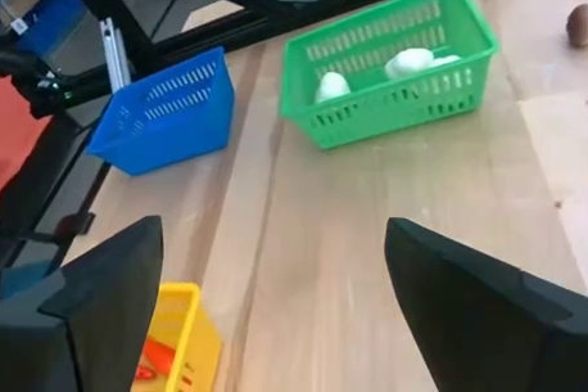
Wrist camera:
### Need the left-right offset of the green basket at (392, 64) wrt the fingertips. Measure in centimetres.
Measured left/right from the fingertips, the green basket at (392, 64) sits 12 centimetres right.

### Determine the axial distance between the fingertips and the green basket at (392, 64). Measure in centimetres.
The along-axis distance from the fingertips to the green basket at (392, 64) works out to 25 centimetres.

